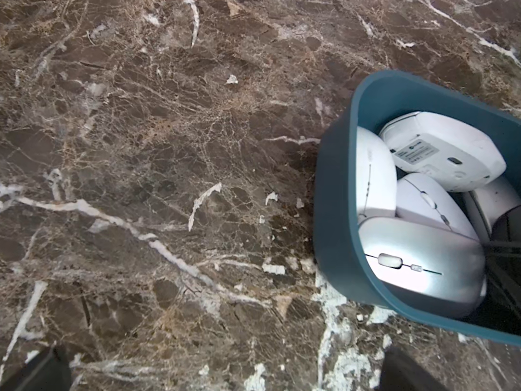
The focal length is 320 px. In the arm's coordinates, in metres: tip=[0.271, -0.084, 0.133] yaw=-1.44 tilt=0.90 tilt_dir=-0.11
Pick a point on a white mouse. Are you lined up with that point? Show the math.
White mouse: at (425, 206)
Spot straight below the gripper: (165, 342)
Offset right in the picture ≈ 0.201 m
Offset up in the picture ≈ 0.092 m
Picture right, in the arm's axes = (cos(yaw), sin(yaw)) = (cos(-1.44), sin(-1.44)) = (0.130, -0.991)
Picture up, in the arm's axes = (-sin(yaw), cos(yaw)) = (0.991, 0.130)
Move = offset right · picture right + offset up · picture up = 0.201 · (0.130, -0.991) + 0.092 · (0.991, 0.130) = (0.117, -0.187) m
Target = tip + move = (0.271, -0.084) + (0.117, -0.187) = (0.388, -0.271) m
Distance to move = √(0.117² + (-0.187)²) = 0.221 m
Lined up (within 0.02 m)? 0.221 ≥ 0.02, so no
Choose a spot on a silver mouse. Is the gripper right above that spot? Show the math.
Silver mouse: at (425, 260)
Spot straight below the gripper: (165, 342)
Offset right in the picture ≈ 0.165 m
Offset up in the picture ≈ 0.047 m
Picture right, in the arm's axes = (cos(yaw), sin(yaw)) = (cos(-1.44), sin(-1.44)) = (0.130, -0.991)
Picture up, in the arm's axes = (-sin(yaw), cos(yaw)) = (0.991, 0.130)
Move = offset right · picture right + offset up · picture up = 0.165 · (0.130, -0.991) + 0.047 · (0.991, 0.130) = (0.068, -0.157) m
Target = tip + move = (0.271, -0.084) + (0.068, -0.157) = (0.339, -0.241) m
Distance to move = √(0.068² + (-0.157)²) = 0.171 m
Lined up (within 0.02 m)? 0.171 ≥ 0.02, so no
